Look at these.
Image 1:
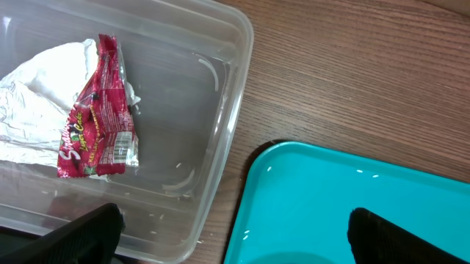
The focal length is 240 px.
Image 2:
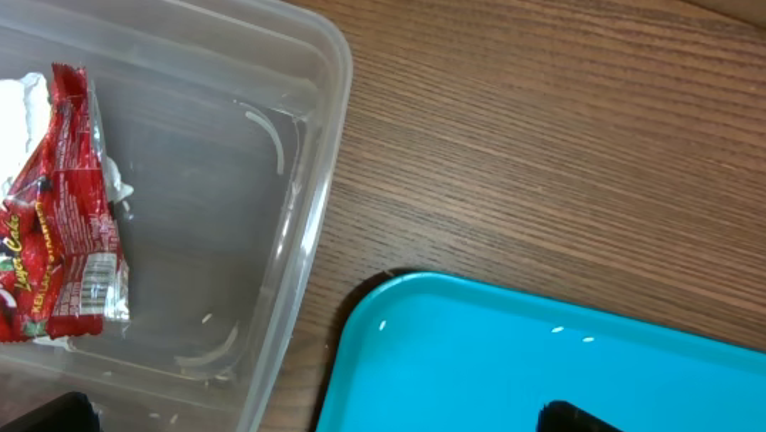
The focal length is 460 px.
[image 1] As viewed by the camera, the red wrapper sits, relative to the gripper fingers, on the left.
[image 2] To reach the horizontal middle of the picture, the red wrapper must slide right.
